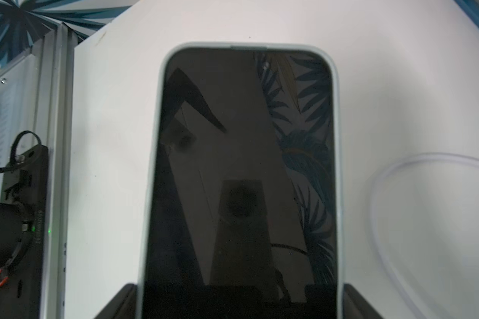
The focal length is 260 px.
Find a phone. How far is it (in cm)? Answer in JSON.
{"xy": [239, 283], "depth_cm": 9.4}
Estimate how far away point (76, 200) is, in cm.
27.7
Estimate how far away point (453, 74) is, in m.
0.166
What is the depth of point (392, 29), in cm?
19.2
